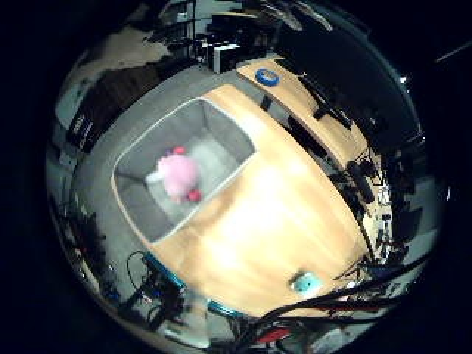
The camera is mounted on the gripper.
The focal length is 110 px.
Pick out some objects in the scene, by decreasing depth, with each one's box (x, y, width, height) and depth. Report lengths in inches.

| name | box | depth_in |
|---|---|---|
| blue tape roll | [255, 68, 24, 19] | 19.7 |
| gray fabric storage bin | [114, 99, 141, 143] | 15.5 |
| red object | [173, 146, 13, 9] | 12.8 |
| red object | [187, 190, 14, 12] | 11.7 |
| pink plush toy | [146, 148, 55, 54] | 10.4 |

